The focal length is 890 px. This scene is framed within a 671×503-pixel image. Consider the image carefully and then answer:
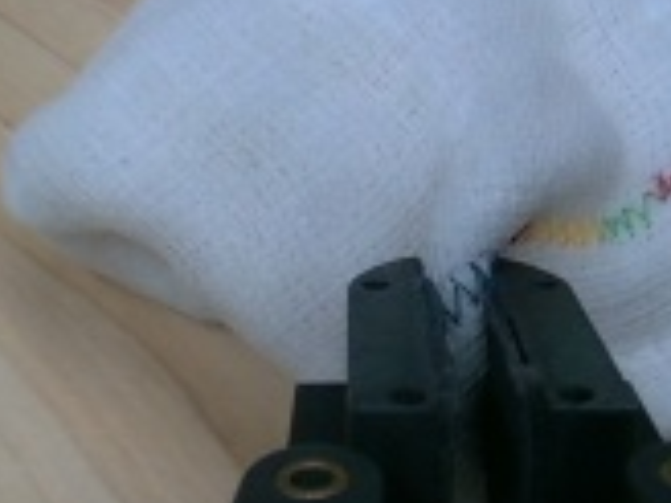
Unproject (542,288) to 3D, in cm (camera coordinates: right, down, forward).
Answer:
(2.3, 0.4, 9.6)

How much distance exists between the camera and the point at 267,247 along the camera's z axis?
0.106 meters

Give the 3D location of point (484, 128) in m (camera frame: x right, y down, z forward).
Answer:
(0.018, -0.014, 0.103)

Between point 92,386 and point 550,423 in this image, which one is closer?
point 550,423

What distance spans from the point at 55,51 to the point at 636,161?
104 mm

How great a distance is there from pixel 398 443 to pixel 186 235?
0.044m

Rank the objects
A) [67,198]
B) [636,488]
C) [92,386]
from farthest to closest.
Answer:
[92,386], [67,198], [636,488]

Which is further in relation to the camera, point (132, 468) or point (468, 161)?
point (132, 468)

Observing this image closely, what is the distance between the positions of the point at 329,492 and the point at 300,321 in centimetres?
4.0

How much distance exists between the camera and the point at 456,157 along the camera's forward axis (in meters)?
0.104

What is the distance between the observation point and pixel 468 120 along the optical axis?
10.4 centimetres

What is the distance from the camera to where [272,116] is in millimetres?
108

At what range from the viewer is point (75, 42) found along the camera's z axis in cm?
16.2

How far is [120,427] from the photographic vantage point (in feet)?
0.424

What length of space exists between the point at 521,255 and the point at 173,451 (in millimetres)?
57

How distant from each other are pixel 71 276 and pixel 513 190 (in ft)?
0.241

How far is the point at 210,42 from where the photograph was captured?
113 millimetres

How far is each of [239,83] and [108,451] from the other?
2.21 inches

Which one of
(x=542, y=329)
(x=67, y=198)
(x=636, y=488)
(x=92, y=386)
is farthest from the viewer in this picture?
(x=92, y=386)

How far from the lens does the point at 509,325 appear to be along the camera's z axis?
90mm

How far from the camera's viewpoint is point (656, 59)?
11.7cm

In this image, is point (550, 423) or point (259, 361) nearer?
point (550, 423)

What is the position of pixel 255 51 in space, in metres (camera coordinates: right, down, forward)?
(-0.010, -0.025, 0.111)
